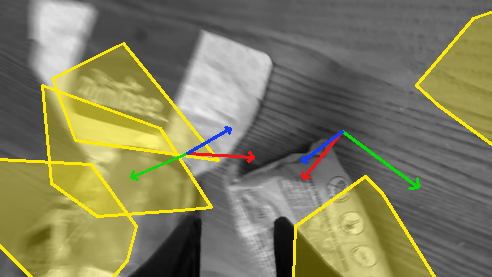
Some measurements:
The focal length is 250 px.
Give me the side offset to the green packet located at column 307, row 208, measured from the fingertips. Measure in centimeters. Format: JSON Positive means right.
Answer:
{"right_cm": 3.3}
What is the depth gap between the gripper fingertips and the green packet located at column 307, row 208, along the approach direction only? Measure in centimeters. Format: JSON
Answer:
{"value_cm": 3.1}
